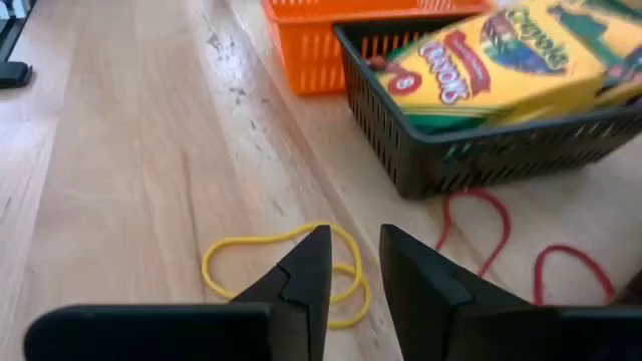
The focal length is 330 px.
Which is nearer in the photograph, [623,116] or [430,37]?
[623,116]

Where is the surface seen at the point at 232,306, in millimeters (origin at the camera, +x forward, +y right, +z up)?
(36, -10, -14)

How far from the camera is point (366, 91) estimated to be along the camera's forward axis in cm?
15.9

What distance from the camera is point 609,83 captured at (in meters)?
0.144

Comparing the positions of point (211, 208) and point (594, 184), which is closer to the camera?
point (211, 208)

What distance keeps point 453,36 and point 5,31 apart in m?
0.363

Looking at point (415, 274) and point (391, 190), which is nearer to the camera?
point (415, 274)

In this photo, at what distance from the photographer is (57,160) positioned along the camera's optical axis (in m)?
0.177

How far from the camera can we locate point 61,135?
0.626 feet

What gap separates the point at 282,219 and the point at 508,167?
115 millimetres

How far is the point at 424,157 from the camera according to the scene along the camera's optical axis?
13.2 centimetres

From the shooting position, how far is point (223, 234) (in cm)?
15.0

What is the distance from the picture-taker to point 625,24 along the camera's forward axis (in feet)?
0.534

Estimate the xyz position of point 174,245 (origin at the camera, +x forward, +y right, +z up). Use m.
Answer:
(0.145, -0.067, -0.029)

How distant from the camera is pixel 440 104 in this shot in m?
0.158

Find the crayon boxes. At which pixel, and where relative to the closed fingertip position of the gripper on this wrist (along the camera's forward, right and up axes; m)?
(503, 50), offset (0.052, 0.080, 0.084)

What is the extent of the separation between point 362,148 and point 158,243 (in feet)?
0.392

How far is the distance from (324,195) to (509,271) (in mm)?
92
